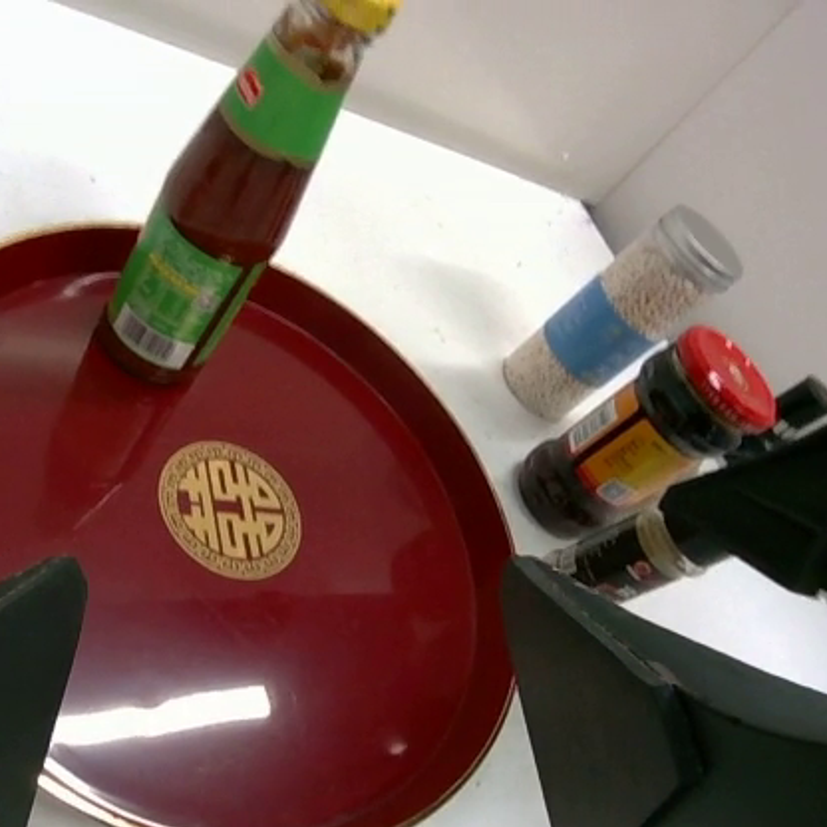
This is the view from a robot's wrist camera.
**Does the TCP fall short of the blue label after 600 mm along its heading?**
No

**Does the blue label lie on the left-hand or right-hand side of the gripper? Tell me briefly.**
It's right for the blue label.

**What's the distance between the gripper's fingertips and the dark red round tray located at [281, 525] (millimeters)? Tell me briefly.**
The gap is 211 mm.

